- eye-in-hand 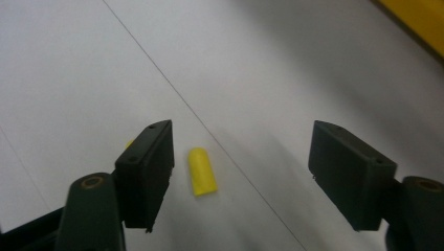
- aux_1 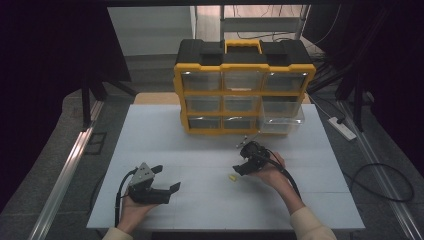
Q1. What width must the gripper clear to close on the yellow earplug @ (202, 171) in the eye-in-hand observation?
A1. That'd be about 11 mm.

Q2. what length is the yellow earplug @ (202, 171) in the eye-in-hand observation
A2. That's around 25 mm.

